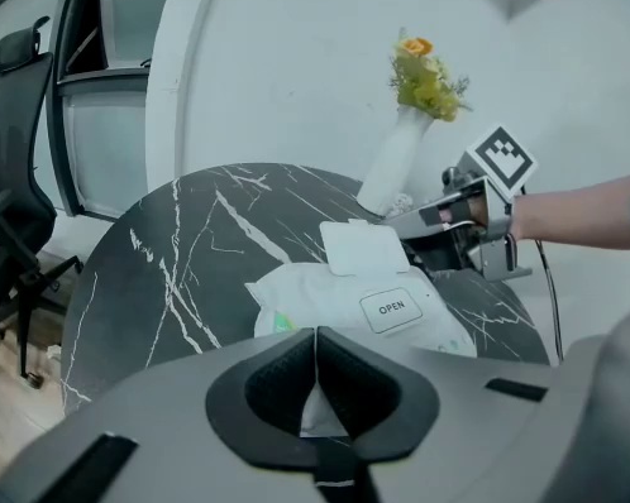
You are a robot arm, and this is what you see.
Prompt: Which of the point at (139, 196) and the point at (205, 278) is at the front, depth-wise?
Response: point at (205, 278)

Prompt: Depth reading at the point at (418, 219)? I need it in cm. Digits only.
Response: 18.3

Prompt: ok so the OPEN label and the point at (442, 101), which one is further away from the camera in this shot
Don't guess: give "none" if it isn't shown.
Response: point at (442, 101)

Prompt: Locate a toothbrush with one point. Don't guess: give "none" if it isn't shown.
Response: none

